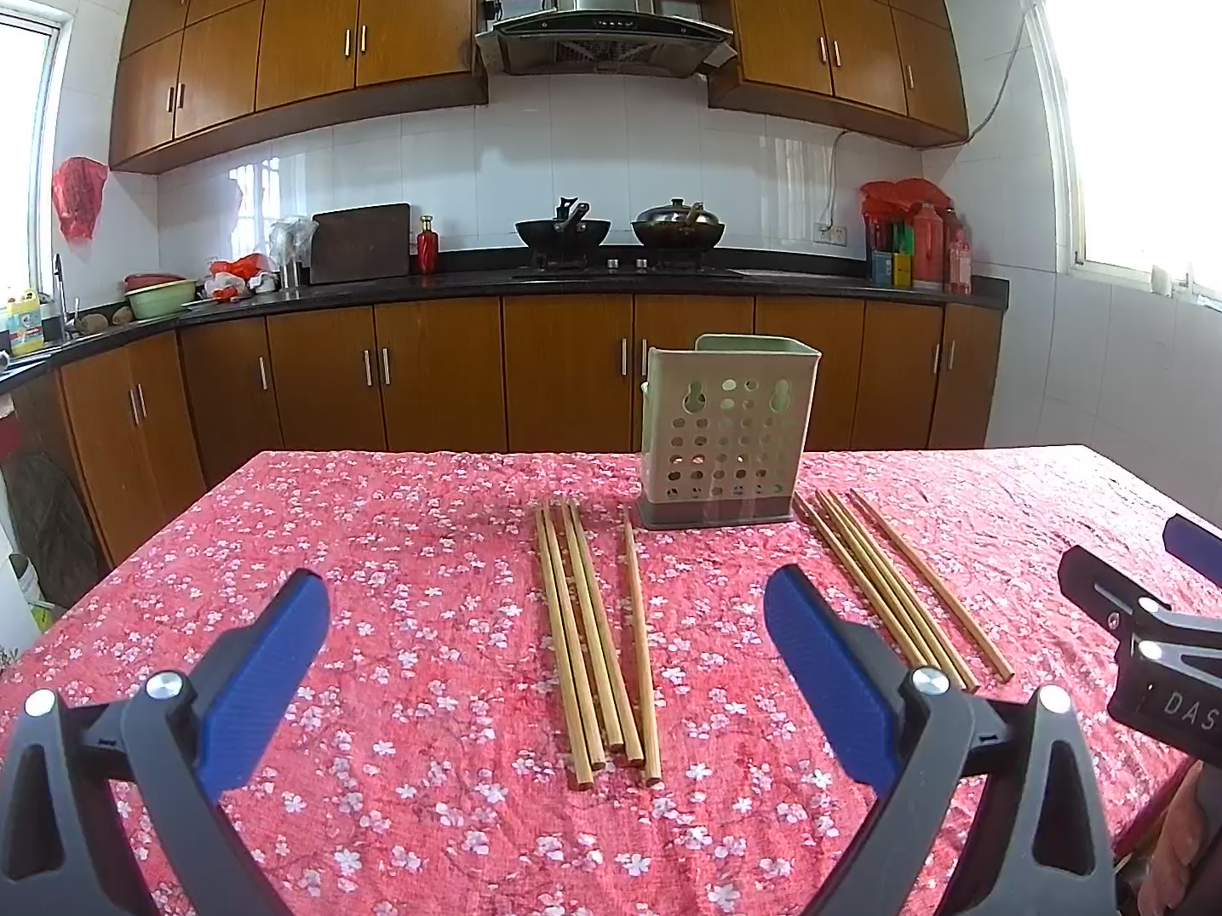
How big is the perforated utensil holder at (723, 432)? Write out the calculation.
Physical size ≈ 15.9 cm
Opposite edges: (722, 526), (735, 334)
Size in the image = √((735 - 722)² + (526 - 334)²) = 192 px
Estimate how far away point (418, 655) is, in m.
0.27
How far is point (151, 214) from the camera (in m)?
1.79
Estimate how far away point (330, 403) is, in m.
1.55
